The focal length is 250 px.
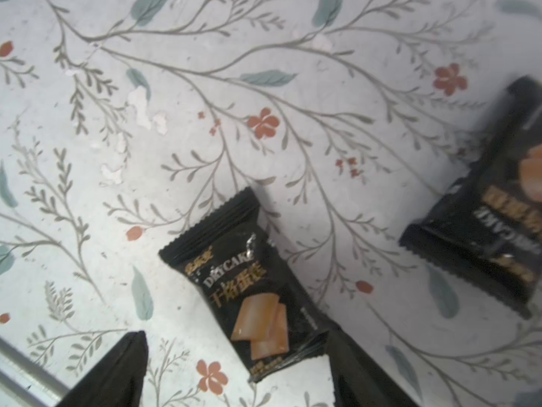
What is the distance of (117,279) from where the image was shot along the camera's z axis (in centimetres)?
13.6

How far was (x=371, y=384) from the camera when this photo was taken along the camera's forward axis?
75mm

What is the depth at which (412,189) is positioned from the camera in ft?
0.442

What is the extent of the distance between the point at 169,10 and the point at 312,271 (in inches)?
6.02

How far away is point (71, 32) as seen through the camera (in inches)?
5.21

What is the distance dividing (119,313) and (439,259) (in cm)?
16.8

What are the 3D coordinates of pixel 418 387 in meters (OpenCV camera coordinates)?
(0.072, 0.086, 0.137)

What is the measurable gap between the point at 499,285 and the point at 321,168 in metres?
0.087

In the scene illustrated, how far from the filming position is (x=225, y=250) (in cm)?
11.9

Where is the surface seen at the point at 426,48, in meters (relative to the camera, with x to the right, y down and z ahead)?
(0.073, -0.069, 0.132)

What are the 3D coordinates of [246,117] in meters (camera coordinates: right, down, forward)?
(-0.014, -0.043, 0.134)

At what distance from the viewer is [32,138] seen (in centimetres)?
13.4

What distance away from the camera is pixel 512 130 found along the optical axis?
0.120 metres

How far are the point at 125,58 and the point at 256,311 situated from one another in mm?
145

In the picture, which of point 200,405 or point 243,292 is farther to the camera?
point 200,405

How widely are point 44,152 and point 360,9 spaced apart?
190 millimetres

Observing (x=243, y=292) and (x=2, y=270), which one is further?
(x=2, y=270)

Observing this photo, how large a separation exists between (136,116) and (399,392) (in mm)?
157

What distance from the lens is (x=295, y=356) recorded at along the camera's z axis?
12.5 cm

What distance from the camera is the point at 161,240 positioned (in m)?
0.135
